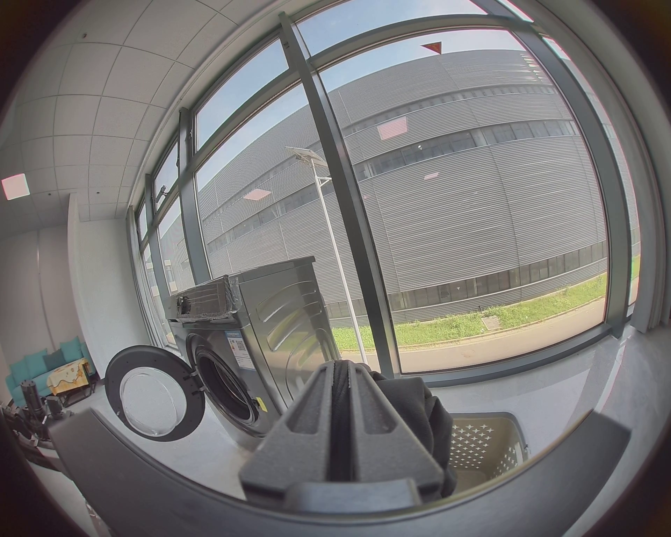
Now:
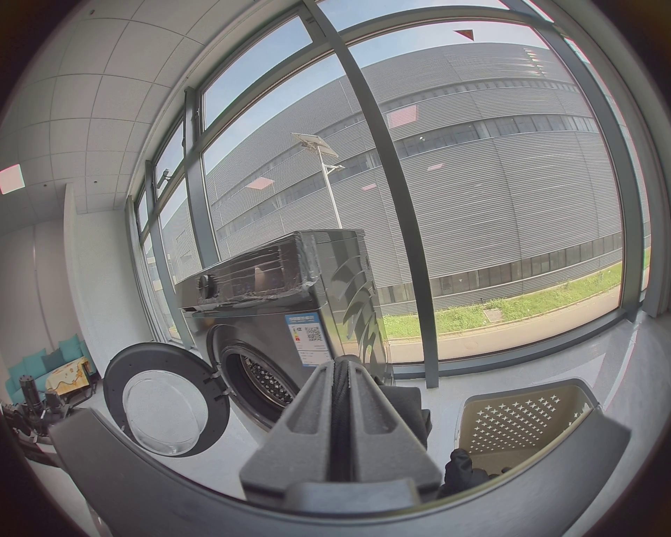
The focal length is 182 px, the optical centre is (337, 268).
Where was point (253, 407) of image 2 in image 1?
[221, 401]
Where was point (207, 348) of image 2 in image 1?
[186, 351]
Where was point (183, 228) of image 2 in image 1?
[179, 241]
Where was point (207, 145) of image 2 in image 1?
[199, 165]
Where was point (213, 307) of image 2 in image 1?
[186, 320]
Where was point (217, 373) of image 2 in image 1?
[195, 372]
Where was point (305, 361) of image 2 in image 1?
[240, 364]
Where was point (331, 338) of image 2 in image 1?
[253, 349]
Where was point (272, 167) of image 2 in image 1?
[252, 191]
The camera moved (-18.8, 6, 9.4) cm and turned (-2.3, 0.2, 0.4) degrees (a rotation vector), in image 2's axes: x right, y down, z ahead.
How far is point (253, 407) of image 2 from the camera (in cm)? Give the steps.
Match in image 1: (221, 401)
Lens distortion: too large to triangulate
Estimated depth ≈ 49.1 cm
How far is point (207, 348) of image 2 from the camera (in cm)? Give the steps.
Match in image 1: (186, 351)
Lens distortion: too large to triangulate
Estimated depth ≈ 49.1 cm
